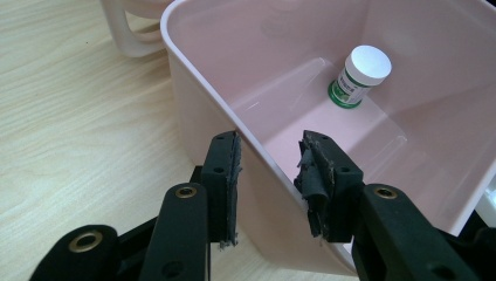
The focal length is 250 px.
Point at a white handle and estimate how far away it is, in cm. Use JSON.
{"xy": [137, 43], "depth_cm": 22.8}
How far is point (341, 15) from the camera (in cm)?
25.0
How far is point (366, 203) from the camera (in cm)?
6.6
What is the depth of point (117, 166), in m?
0.21
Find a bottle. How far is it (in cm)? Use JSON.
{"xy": [365, 72], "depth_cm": 23.2}
